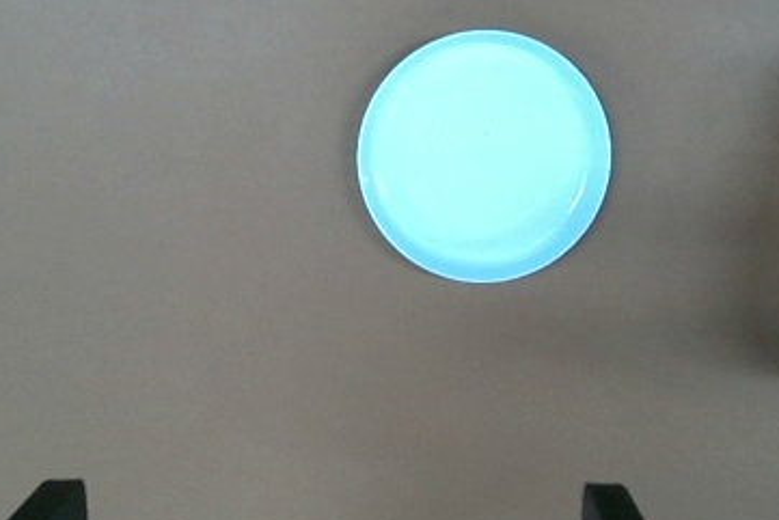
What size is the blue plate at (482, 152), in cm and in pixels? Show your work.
Actual size ≈ 18.5 cm
Opposite edges: (359, 156), (611, 156)
Size in the image = 611 − 359 = 252 px
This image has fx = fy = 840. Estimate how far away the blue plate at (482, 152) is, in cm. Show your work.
Depth = focal length × actual size ÷ size in the image = 840 × 18.5 ÷ 252 = 61.7 cm
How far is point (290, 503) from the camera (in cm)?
67.3
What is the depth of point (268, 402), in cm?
66.2
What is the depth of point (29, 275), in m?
0.652
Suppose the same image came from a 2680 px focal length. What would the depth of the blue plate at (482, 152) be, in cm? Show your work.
Depth = focal length × actual size ÷ size in the image = 2680 × 18.5 ÷ 252 = 196.7 cm
